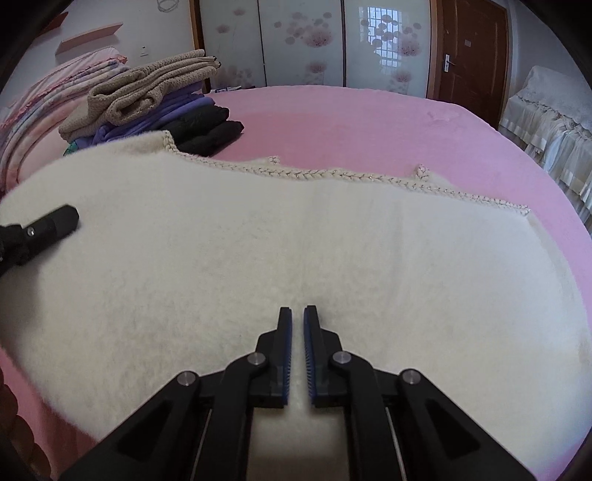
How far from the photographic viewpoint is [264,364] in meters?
0.073

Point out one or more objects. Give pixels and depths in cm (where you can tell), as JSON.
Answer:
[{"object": "large fluffy white garment", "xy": [296, 240], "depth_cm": 15.8}, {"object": "wardrobe", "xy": [314, 40]}, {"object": "pink bed", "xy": [352, 121], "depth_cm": 43.8}]

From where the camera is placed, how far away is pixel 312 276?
136 millimetres

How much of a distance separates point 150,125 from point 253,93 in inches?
36.03

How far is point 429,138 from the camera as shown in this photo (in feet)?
1.216

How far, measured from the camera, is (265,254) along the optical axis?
5.96 inches

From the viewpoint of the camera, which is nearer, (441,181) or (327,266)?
(327,266)

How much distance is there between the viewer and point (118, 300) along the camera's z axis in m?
0.114

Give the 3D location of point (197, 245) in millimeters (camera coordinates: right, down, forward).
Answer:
(-72, -6, 153)

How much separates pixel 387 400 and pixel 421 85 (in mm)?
2090

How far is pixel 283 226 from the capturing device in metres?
0.169

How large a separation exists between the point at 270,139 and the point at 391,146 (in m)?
0.214

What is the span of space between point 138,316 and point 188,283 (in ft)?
0.134

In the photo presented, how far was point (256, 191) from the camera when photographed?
0.656ft

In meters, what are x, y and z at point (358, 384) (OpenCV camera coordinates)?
(0.020, 0.042, 0.062)

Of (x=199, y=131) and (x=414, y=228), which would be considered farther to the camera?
(x=199, y=131)

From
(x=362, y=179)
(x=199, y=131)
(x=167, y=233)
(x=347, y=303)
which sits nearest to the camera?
(x=347, y=303)

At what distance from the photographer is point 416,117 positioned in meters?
0.511
